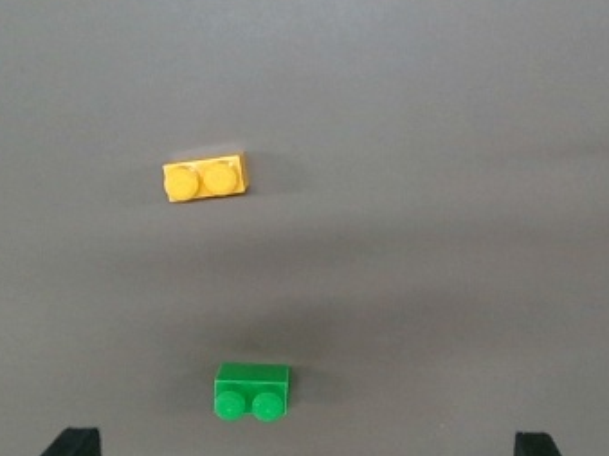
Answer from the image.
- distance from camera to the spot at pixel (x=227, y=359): 25.6in
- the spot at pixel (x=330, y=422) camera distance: 26.0in
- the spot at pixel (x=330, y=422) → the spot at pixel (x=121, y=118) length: 13.1in
